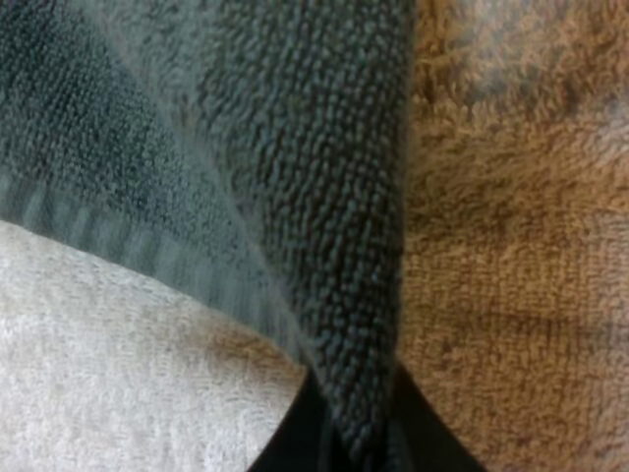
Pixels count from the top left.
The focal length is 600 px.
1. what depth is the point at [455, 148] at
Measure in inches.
approximately 6in
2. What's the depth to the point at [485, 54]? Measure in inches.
approximately 5in
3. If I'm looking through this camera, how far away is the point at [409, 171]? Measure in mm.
approximately 142mm
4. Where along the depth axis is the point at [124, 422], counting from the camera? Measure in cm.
approximately 18cm
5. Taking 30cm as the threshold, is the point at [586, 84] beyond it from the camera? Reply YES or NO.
NO
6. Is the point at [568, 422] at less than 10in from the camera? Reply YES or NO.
YES
